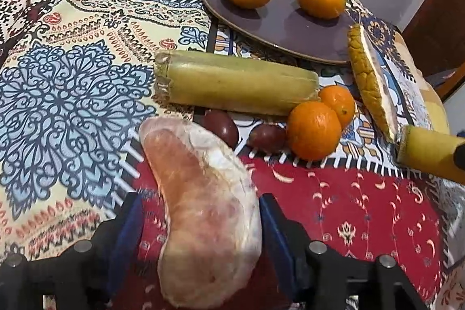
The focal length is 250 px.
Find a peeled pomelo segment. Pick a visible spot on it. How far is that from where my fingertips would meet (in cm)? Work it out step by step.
Where the fingertips would meet: at (201, 201), depth ≈ 13.1 cm
Peeled pomelo segment: at (211, 252), depth ≈ 9.6 cm
Ahead = object depth − fingertip depth = 9.6 − 13.1 = -3.5 cm
Right of the fingertips ≈ 0.4 cm
Down from the fingertips ≈ 1.4 cm
Distance = √(ahead² + right² + down²) = √((-3.5)² + 0.4² + 1.4²) = 3.8 cm
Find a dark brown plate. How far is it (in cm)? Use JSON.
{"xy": [278, 25], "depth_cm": 23.6}
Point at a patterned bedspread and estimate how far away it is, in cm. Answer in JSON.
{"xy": [24, 151], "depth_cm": 11.3}
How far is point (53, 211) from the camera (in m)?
0.102
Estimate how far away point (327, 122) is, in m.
0.133
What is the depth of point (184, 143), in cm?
12.5
